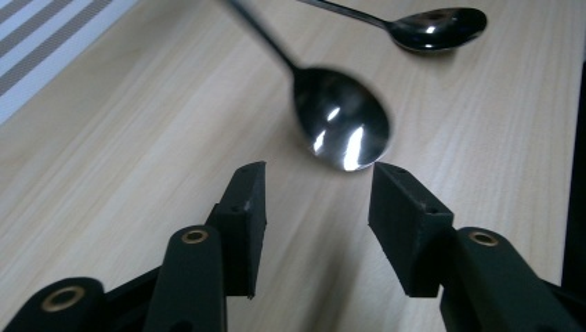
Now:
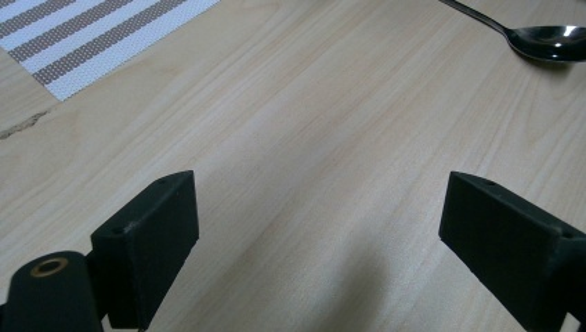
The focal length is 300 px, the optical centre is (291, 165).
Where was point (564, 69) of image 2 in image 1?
[450, 54]
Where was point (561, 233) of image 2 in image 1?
on the gripper
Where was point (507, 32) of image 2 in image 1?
[388, 26]
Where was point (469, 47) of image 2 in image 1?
[350, 52]
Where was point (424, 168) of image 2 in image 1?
[311, 205]
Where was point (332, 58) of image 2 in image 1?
[201, 100]
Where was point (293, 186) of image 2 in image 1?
hidden
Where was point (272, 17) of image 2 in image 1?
[132, 67]
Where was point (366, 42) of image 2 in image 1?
[238, 72]
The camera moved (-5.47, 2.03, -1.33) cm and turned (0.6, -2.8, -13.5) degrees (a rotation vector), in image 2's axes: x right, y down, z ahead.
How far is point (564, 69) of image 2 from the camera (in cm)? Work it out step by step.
Match in image 1: (450, 54)
Lens distortion: small
Without the rotation = (450, 54) rotated by (-0.6, 2.8, 13.5) degrees = (491, 97)
Parallax in x = 491 - 564 = -73 px
Pixels from centre = 491 - 291 = 200 px
Depth = (focal length * move right - pixels from centre * move ahead) / parallax = (300 * (-5.47) - 200 * (-1.33)) / (-73) = (-1641 - (-266)) / (-73) = -1375 / (-73) = 18.8 cm
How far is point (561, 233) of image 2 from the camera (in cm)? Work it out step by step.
Match in image 1: it moves with the camera, so can't triangulate
Depth: about 5.7 cm
